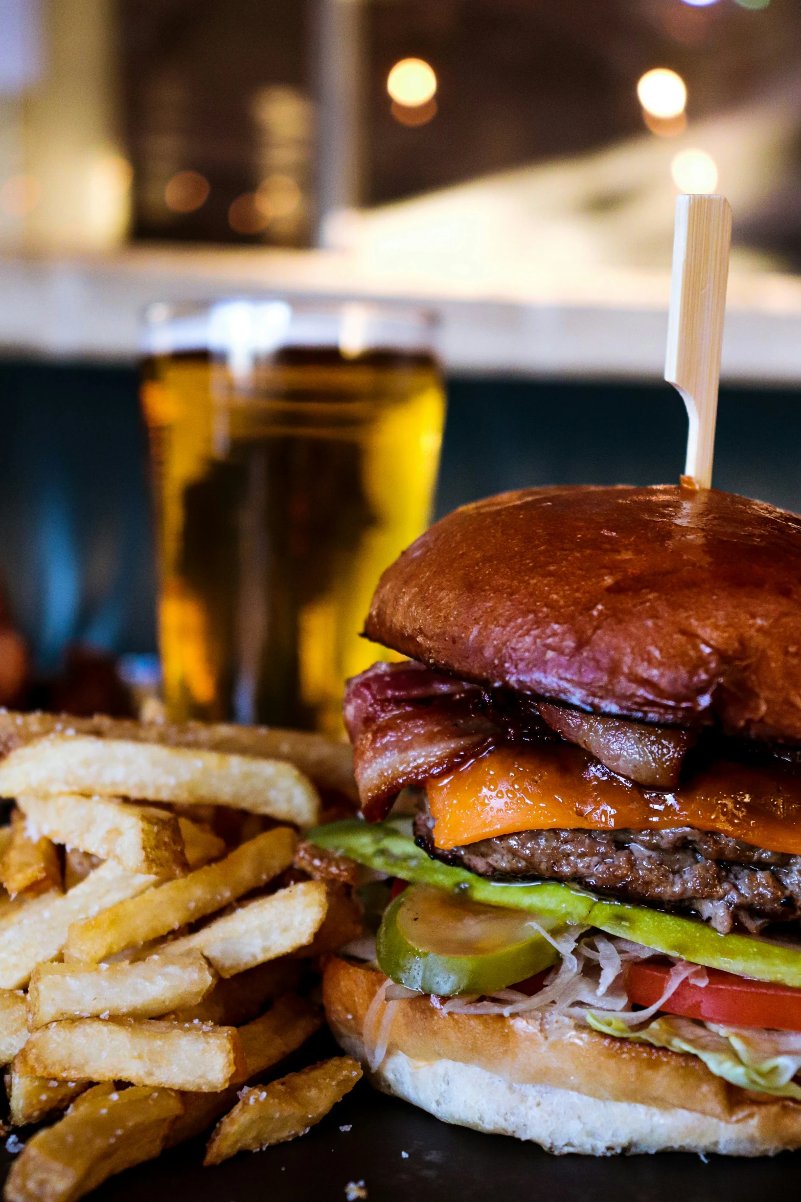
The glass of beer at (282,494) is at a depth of 48.4 cm.
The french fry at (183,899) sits 33.8 cm from the camera.
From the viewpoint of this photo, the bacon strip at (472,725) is 34.8 cm away.
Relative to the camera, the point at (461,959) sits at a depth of 32.4 cm.
